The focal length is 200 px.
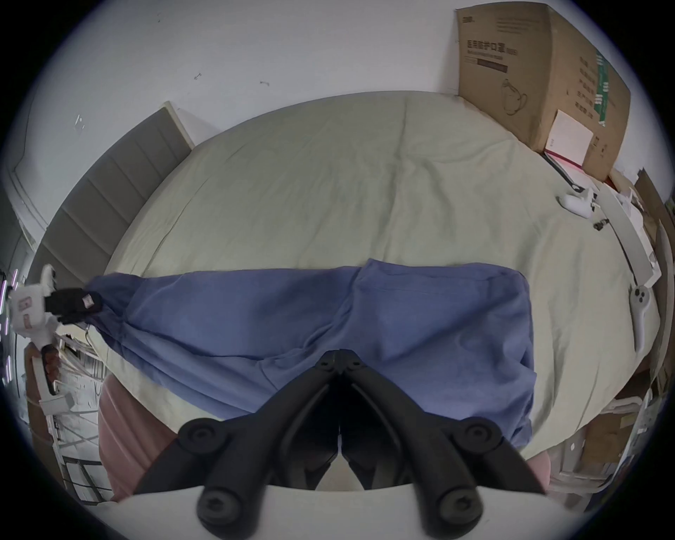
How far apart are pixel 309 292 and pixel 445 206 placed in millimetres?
205

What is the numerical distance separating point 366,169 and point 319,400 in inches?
12.75

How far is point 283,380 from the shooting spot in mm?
150

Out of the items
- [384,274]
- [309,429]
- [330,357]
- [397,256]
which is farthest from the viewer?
[397,256]

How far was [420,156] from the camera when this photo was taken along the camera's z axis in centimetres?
30.1

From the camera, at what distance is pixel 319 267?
0.723 feet

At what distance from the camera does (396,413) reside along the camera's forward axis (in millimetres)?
54

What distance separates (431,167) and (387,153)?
0.087 meters

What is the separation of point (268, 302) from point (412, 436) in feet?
0.557

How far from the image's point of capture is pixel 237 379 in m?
0.153

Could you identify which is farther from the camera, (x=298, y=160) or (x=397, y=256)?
(x=298, y=160)

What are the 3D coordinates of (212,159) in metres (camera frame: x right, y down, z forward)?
(-0.434, -0.387, 0.539)

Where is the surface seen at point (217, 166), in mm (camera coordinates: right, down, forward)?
(-362, -313, 479)

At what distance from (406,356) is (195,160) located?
38.55 inches

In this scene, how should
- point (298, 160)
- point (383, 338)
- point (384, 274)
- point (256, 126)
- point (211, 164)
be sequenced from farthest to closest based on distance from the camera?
1. point (256, 126)
2. point (211, 164)
3. point (298, 160)
4. point (384, 274)
5. point (383, 338)

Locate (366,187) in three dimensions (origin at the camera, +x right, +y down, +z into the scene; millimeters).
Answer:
(43, -122, 277)

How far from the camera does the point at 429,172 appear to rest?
0.274 metres

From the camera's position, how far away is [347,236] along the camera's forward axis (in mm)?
235

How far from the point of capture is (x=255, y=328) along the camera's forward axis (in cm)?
17.9

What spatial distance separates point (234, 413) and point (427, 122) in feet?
2.161

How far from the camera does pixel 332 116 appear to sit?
0.501 metres

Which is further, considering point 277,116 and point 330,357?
point 277,116
